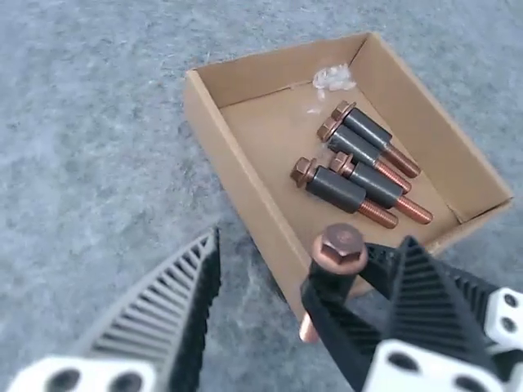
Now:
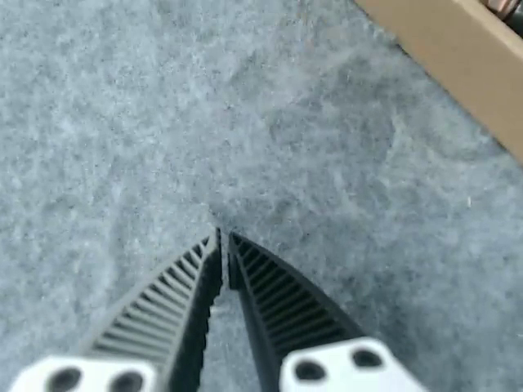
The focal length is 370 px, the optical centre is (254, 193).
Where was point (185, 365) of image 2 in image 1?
on the gripper
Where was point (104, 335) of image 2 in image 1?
on the gripper
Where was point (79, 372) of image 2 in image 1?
on the gripper
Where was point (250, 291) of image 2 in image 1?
on the gripper
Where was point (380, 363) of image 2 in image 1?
on the gripper
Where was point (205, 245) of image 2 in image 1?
on the gripper
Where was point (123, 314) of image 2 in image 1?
on the gripper
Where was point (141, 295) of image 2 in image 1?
on the gripper
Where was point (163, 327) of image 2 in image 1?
moved
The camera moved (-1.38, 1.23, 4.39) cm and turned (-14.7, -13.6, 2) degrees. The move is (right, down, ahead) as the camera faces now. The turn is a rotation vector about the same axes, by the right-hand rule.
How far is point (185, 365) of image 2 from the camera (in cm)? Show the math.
In image 1: it moves with the camera, so can't triangulate
Depth ≈ 8.3 cm
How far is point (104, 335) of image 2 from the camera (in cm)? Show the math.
In image 1: it moves with the camera, so can't triangulate
Depth ≈ 8.5 cm
